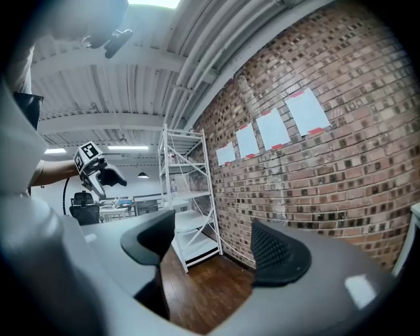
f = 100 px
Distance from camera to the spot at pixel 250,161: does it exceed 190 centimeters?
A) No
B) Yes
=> A
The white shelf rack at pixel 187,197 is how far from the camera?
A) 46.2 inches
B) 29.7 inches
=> A
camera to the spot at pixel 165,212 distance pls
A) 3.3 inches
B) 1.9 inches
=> A
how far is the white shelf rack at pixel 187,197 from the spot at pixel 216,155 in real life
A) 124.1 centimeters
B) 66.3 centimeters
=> B
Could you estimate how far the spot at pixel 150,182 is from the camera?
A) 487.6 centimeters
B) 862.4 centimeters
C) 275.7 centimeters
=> A
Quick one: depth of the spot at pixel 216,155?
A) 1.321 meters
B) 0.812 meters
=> A
